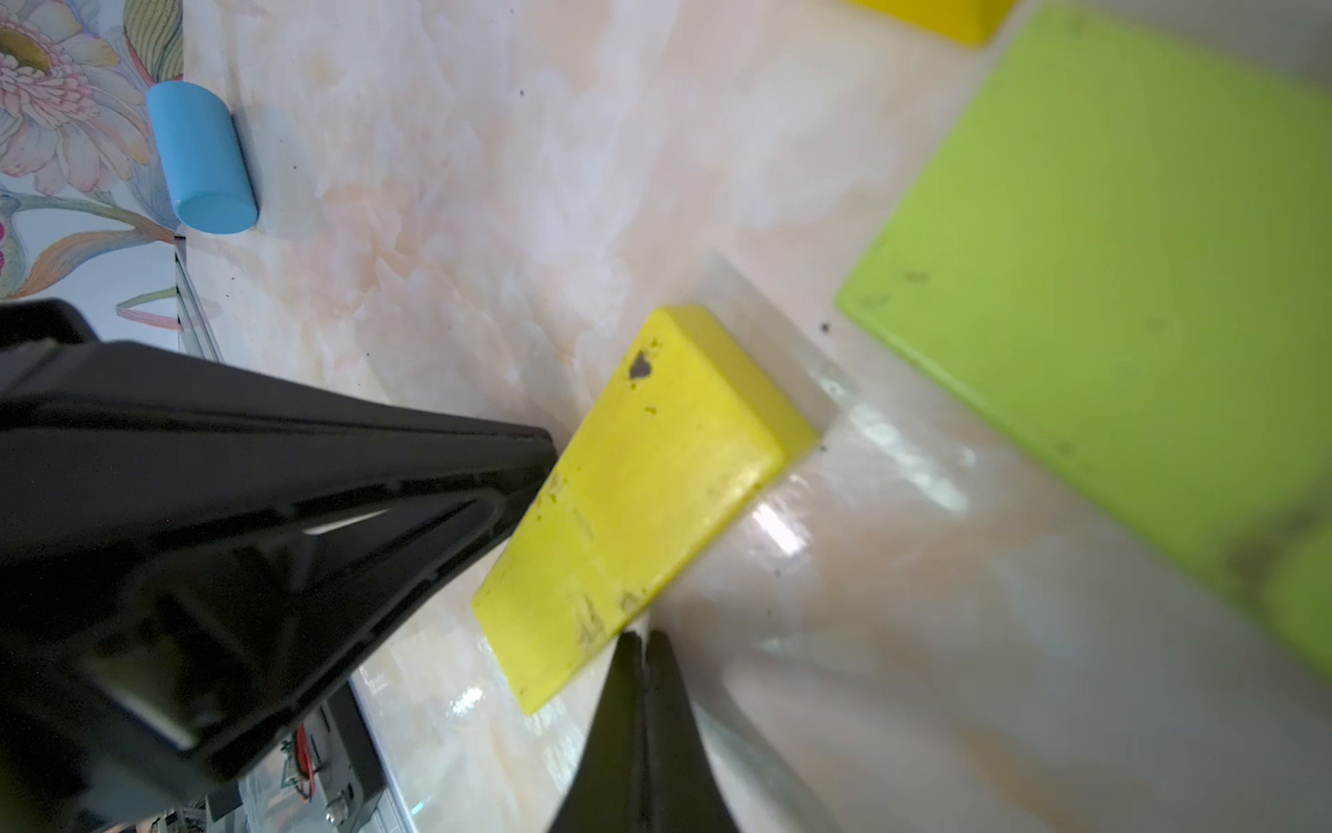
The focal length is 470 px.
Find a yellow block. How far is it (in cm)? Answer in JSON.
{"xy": [691, 429], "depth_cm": 6.4}
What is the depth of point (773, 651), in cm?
8.0
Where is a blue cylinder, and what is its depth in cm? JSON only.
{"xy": [210, 192], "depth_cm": 20.9}
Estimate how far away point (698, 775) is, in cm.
6.2
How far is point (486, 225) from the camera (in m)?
0.115
